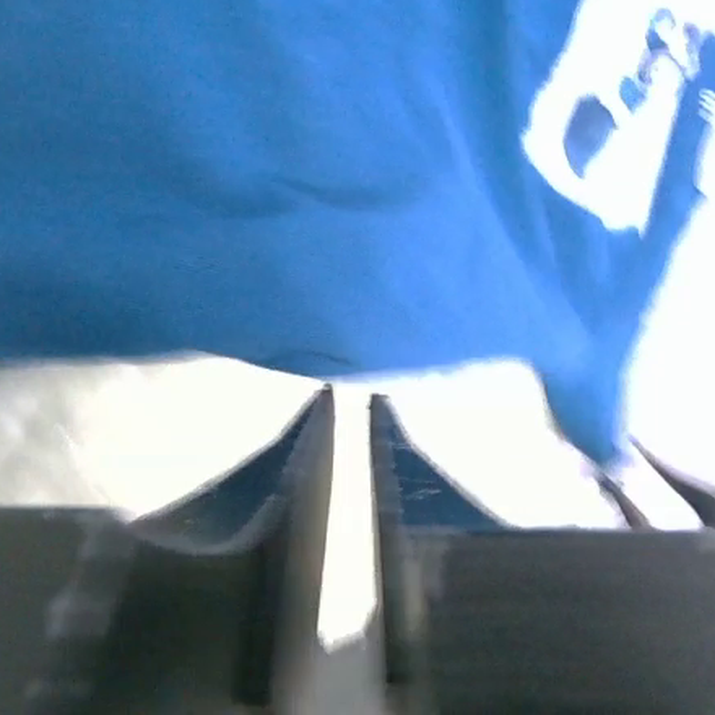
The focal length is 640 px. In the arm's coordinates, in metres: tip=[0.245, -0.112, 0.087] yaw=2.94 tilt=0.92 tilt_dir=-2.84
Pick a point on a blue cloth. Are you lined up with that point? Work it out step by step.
Blue cloth: at (239, 145)
Going straight down, the gripper lands at: (175, 311)
Error right in the image ≈ 0.030 m
Error up in the image ≈ 0.045 m
Image right, in the arm's axes = (cos(yaw), sin(yaw)) = (cos(2.94), sin(2.94)) = (-0.980, 0.200)
Image up, in the arm's axes = (-sin(yaw), cos(yaw)) = (-0.200, -0.980)
Move = error right × image right + error up × image up = 0.030 × (-0.980, 0.200) + 0.045 × (-0.200, -0.980) = (-0.038, -0.038) m
Target = tip + move = (0.245, -0.112) + (-0.038, -0.038) = (0.207, -0.150) m
Length of the move = √((-0.038)² + (-0.038)²) = 0.054 m
Lined up (within 0.02 m)? 0.054 ≥ 0.02, so no
